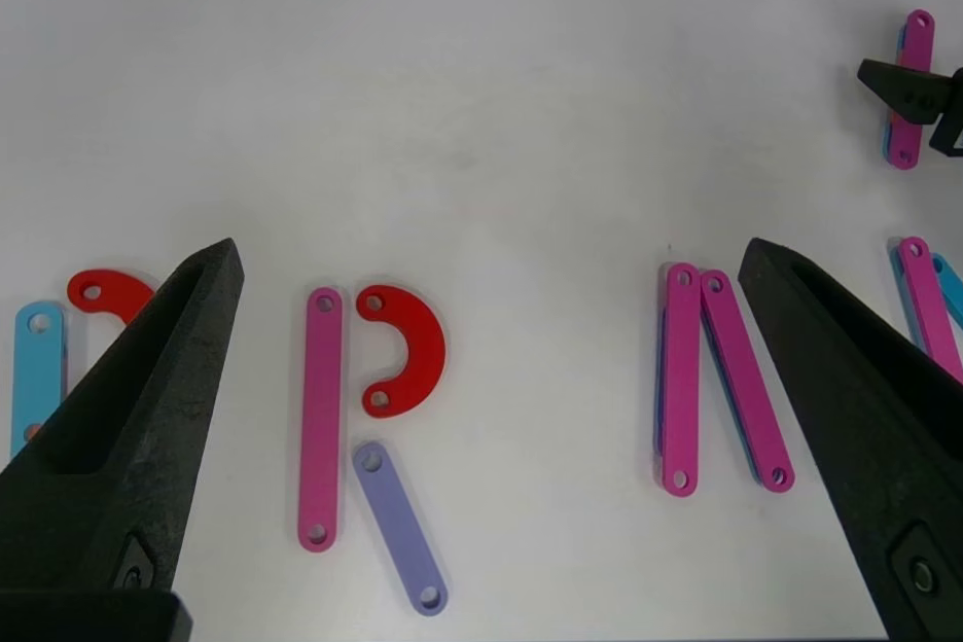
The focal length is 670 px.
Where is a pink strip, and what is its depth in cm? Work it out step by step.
Location: (325, 310)
Edges: (316, 552), (327, 287)
Size in the image = √((327 - 316)² + (552 - 287)²) = 265 px
Real size ≈ 12.9 cm
Depth = focal length × real size / size in the image = 670 × 12.9 / 265 = 32.6 cm
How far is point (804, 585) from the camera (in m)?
0.366
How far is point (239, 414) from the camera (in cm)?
32.7
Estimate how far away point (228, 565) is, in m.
0.311
